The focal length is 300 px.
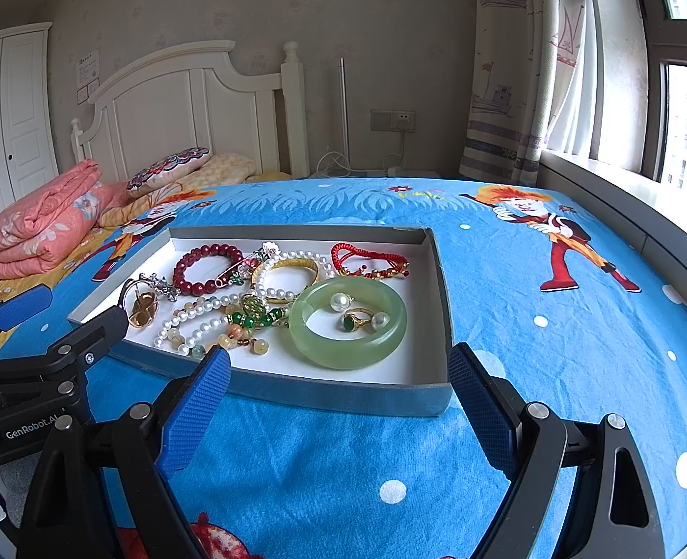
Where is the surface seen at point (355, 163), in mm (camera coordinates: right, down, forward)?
(50, -473, 1180)

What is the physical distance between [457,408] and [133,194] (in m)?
1.235

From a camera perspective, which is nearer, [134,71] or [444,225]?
[444,225]

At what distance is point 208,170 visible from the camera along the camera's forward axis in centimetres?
99.4

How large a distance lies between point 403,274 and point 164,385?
20.4cm

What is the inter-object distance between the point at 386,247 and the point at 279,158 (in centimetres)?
107.3

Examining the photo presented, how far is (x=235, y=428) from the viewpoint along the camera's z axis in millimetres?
147

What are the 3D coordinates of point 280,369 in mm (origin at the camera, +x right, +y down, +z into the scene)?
(-39, 56, 182)

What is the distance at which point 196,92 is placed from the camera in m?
1.037

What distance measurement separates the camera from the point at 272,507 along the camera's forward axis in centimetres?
11.0

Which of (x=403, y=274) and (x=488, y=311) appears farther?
(x=403, y=274)

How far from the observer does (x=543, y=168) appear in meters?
0.574

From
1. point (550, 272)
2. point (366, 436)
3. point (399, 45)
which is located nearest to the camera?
point (366, 436)

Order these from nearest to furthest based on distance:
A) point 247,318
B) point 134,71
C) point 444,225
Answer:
point 247,318 → point 444,225 → point 134,71

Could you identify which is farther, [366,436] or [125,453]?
[366,436]

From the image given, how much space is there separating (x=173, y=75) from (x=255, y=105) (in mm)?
475

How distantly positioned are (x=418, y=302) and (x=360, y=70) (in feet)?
3.632

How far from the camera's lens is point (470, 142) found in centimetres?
82.7

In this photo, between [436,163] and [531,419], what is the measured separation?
1230 millimetres

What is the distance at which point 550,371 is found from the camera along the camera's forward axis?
0.161 metres

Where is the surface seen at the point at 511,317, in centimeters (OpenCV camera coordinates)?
(12.9, 3.0, 20.8)

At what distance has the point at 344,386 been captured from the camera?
13.9cm

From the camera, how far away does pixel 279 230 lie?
0.962 feet
